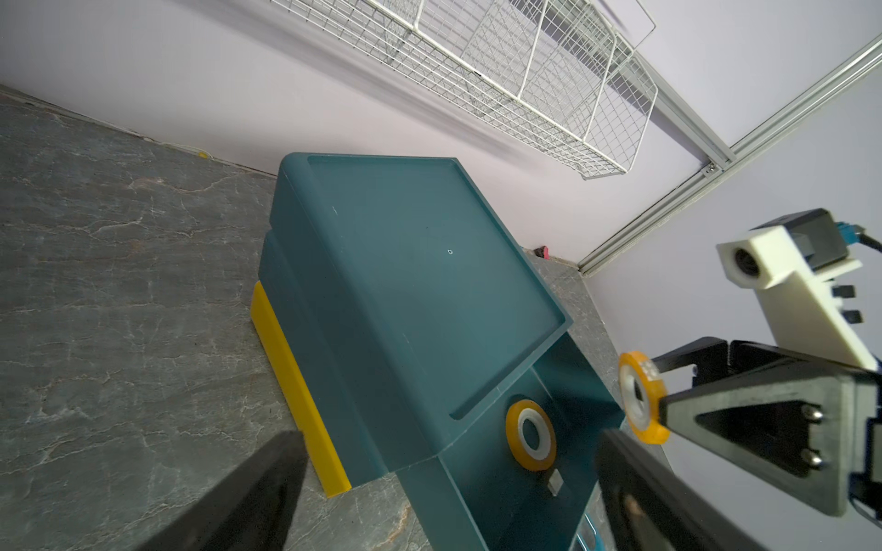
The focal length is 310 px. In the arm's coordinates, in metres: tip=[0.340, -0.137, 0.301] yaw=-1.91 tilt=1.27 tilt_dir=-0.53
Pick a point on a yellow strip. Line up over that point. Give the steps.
Yellow strip: at (319, 446)
Where the gripper would land: (277, 532)
Gap right in the picture ≈ 0.009 m
Gap up in the picture ≈ 0.055 m
Picture right, in the arm's axes = (cos(yaw), sin(yaw)) = (cos(-1.91), sin(-1.91)) = (-0.333, -0.943)
Picture up, in the arm's axes = (-sin(yaw), cos(yaw)) = (0.943, -0.333)
Move = gap right × picture right + gap up × picture up = 0.009 × (-0.333, -0.943) + 0.055 × (0.943, -0.333) = (0.049, -0.027) m
New position = tip + move = (0.340, -0.137) + (0.049, -0.027) = (0.389, -0.164) m
Distance to move = √(0.049² + (-0.027)²) = 0.056 m
Lined up already (within 0.02 m)? 0.056 ≥ 0.02, so no
